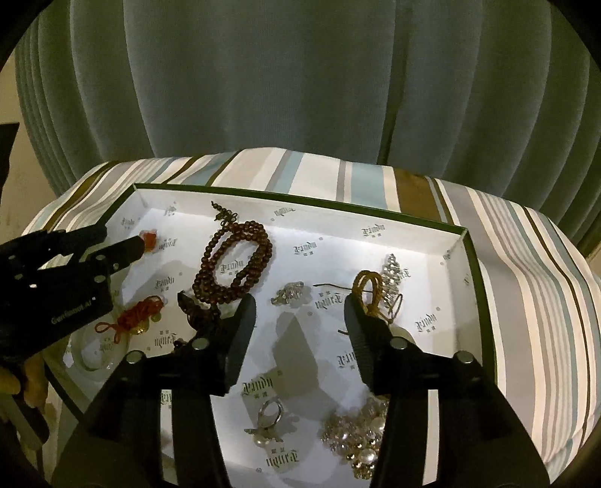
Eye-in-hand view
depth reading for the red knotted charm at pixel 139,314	131 mm
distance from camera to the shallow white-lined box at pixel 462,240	150 mm
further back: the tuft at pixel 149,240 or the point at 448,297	the tuft at pixel 149,240
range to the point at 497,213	243 mm
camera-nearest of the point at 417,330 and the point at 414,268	the point at 417,330
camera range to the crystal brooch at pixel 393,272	164 mm
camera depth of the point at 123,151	565 mm
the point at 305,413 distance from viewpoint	104 mm
